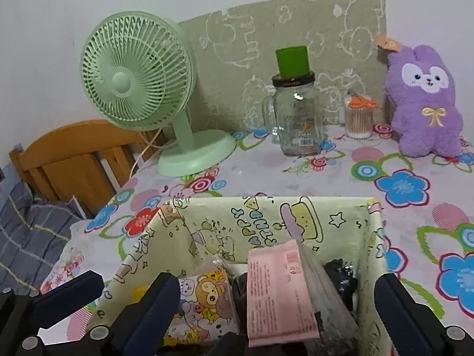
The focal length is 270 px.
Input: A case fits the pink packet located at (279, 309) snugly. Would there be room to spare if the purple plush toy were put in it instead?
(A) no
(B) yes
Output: (A)
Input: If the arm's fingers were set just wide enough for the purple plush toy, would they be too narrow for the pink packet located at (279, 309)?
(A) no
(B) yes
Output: (A)
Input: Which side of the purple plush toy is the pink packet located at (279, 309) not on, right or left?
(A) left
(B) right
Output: (B)
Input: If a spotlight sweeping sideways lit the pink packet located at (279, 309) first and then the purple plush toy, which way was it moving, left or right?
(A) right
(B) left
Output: (A)
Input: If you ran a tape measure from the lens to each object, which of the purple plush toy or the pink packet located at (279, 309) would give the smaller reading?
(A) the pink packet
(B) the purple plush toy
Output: (A)
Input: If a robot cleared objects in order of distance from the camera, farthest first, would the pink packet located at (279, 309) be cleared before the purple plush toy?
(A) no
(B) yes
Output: (A)
